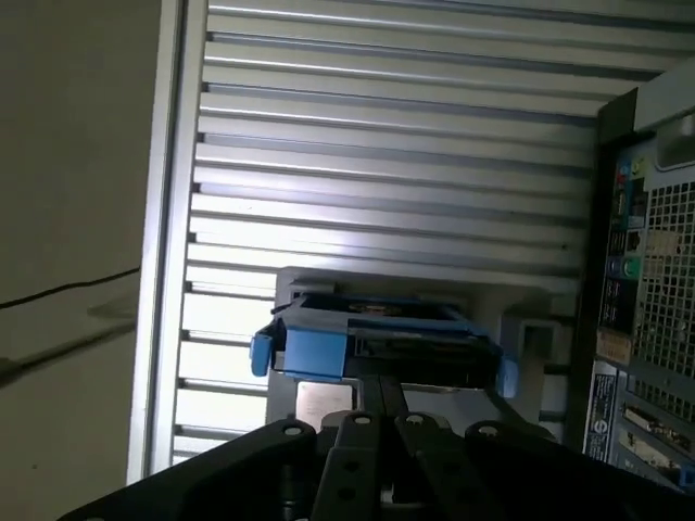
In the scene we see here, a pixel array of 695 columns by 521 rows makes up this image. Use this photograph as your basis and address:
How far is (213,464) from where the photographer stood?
0.319 feet

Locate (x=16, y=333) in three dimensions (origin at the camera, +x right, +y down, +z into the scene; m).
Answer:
(-0.900, 0.184, 1.152)

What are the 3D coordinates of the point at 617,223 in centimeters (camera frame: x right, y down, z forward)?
(19.4, -3.1, 30.6)

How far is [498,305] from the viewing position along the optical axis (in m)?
0.336

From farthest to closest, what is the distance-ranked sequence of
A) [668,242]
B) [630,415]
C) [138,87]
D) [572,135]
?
[138,87], [572,135], [630,415], [668,242]

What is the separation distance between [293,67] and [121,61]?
1038 millimetres

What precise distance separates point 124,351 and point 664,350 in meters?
1.203

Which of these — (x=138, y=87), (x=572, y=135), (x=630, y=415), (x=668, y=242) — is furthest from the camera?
(x=138, y=87)

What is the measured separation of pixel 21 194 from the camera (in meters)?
1.142

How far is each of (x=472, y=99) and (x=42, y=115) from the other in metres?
1.246

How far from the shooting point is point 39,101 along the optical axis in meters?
1.134

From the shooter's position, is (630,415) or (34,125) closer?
(630,415)

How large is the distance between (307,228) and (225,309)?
93mm

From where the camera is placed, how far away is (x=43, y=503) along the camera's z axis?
3.827 feet

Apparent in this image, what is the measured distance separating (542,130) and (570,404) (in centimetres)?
21.7

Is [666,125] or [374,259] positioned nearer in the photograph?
[666,125]

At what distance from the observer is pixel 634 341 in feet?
0.930

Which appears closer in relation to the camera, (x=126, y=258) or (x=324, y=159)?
(x=324, y=159)

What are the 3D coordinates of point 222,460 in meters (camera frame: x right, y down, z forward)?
(-0.029, 0.045, 0.098)

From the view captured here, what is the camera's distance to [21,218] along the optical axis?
1.143m

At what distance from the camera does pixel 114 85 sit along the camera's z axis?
1126mm

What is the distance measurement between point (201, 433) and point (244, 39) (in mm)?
319

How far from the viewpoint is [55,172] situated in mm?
1138
